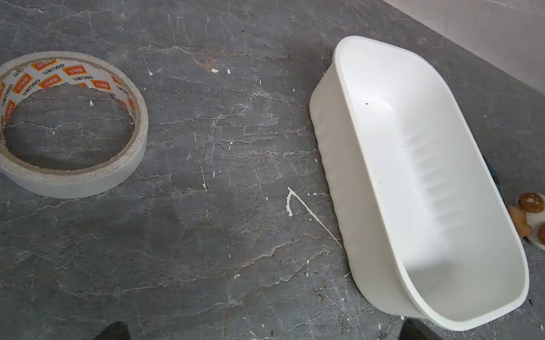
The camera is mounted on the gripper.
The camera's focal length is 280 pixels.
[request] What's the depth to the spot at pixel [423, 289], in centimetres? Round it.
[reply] Depth: 26 centimetres.
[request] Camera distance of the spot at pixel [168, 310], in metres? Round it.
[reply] The depth is 0.17 metres.
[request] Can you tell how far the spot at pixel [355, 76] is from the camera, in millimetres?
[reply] Maybe 319 millimetres.
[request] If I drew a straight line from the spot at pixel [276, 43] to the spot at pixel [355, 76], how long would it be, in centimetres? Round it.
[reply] 10 centimetres or so.
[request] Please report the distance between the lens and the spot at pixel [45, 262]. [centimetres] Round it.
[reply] Looks like 15 centimetres.
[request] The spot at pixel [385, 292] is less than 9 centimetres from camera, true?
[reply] no
